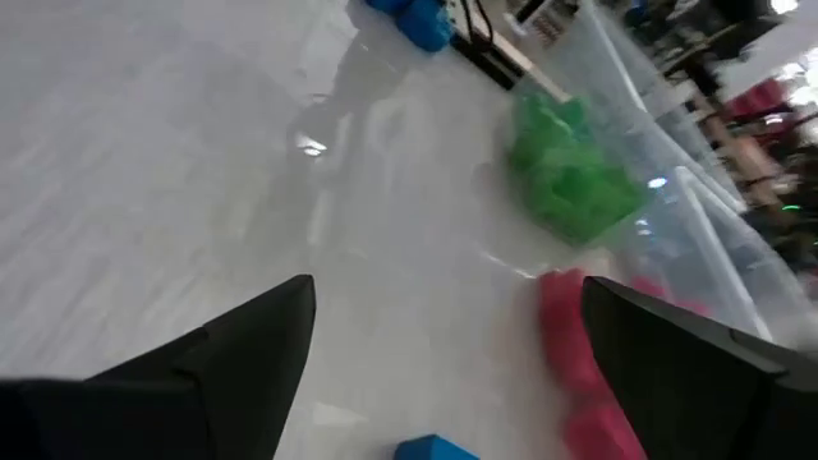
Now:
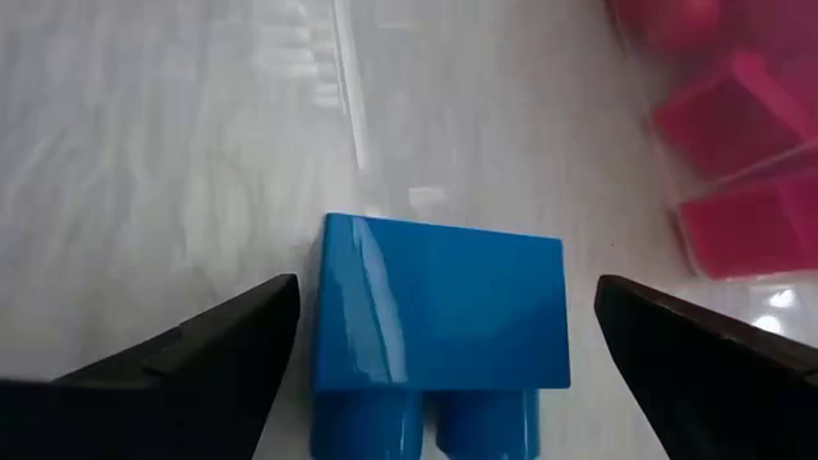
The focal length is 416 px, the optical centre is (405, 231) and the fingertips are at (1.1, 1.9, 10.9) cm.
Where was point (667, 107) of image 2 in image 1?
[569, 424]
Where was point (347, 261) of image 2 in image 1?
out of view
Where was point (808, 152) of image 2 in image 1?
out of view
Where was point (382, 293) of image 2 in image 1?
out of view
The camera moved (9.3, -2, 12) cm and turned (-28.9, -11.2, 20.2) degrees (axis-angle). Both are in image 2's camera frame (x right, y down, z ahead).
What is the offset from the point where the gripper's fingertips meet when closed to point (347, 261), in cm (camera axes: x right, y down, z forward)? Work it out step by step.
Match in image 1: out of view, so can't triangulate
Depth by eye ≈ 9.4 cm
Right of the camera = (x − centre x) × depth / focal length = (347 − 405) × 9.4 / 416 = -1.3 cm
Down from the camera = (y − centre y) × depth / focal length = (261 − 231) × 9.4 / 416 = 0.7 cm
Offset = (right, down, depth) − fingertips = (-1.3, 0.7, 9.4) − (1.1, 1.9, 10.9) = (-2.4, -1.2, -1.5) cm
Between the fingers? maybe
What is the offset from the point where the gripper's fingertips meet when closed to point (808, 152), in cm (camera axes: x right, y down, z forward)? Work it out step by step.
Match in image 1: out of view, so can't triangulate
Depth by eye ≈ 12.9 cm
Right of the camera = (x − centre x) × depth / focal length = (808 − 405) × 12.9 / 416 = 12.5 cm
Down from the camera = (y − centre y) × depth / focal length = (152 − 231) × 12.9 / 416 = -2.4 cm
Offset = (right, down, depth) − fingertips = (12.5, -2.4, 12.9) − (1.1, 1.9, 10.9) = (11.4, -4.3, 2.0) cm
Between the fingers? no
